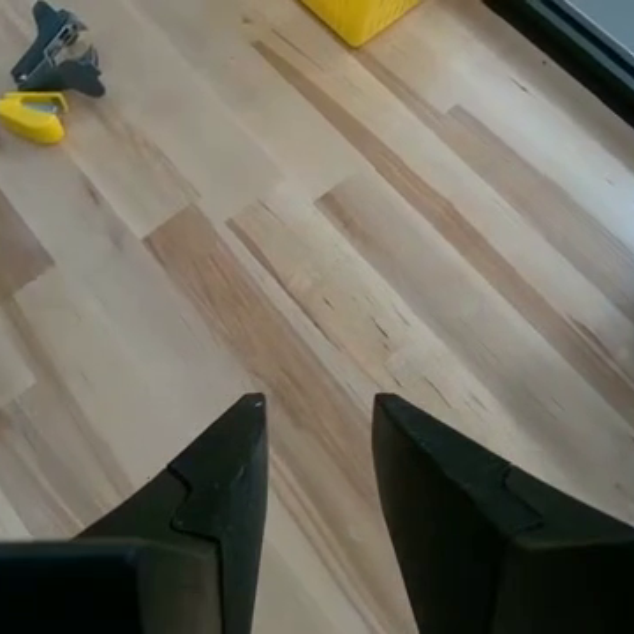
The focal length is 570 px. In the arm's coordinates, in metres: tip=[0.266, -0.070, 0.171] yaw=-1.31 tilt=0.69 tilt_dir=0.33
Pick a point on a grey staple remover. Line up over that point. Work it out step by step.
Grey staple remover: at (60, 43)
Going straight down, the gripper lands at: (315, 476)
Gap right in the picture ≈ -0.152 m
Gap up in the picture ≈ 0.254 m
Picture right, in the arm's axes = (cos(yaw), sin(yaw)) = (cos(-1.31), sin(-1.31)) = (0.258, -0.966)
Picture up, in the arm's axes = (-sin(yaw), cos(yaw)) = (0.966, 0.258)
Move = gap right · picture right + gap up · picture up = -0.152 · (0.258, -0.966) + 0.254 · (0.966, 0.258) = (0.206, 0.212) m
Target = tip + move = (0.266, -0.070) + (0.206, 0.212) = (0.472, 0.142) m
Length of the move = √(0.206² + 0.212²) = 0.296 m
Already lined up (within 0.02 m)? 0.296 ≥ 0.02, so no
